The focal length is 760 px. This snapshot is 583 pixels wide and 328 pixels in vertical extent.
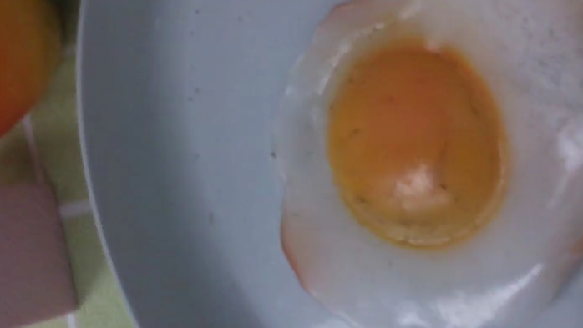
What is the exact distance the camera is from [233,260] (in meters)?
0.18

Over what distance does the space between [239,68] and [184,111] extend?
0.058 ft

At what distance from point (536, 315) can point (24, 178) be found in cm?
14.3

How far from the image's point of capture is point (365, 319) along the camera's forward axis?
0.15 metres

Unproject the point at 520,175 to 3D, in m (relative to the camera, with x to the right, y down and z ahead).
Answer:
(0.040, 0.002, 0.132)

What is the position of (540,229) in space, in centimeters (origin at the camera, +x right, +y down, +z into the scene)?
(4.4, 1.2, 13.2)

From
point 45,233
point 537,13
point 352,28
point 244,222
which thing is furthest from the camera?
point 45,233

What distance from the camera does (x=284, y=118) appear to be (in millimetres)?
158

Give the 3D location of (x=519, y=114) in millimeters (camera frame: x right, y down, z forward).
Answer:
(39, -8, 131)

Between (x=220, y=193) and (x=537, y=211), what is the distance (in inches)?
3.01

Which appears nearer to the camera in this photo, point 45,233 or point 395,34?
point 395,34

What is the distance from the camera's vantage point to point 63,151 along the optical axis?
0.21 m

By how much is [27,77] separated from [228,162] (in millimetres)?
47

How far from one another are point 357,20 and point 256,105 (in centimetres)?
3.4

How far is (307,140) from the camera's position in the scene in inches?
6.09

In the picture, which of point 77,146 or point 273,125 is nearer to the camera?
point 273,125

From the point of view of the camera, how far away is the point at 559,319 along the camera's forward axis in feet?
0.47

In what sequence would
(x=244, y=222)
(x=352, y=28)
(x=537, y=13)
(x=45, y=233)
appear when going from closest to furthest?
(x=537, y=13), (x=352, y=28), (x=244, y=222), (x=45, y=233)

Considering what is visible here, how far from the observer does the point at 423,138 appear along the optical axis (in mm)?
137

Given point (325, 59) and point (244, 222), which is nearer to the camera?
point (325, 59)

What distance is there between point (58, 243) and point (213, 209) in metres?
0.05

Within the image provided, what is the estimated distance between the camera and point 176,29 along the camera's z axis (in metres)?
0.18

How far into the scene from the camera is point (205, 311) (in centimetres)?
17.8
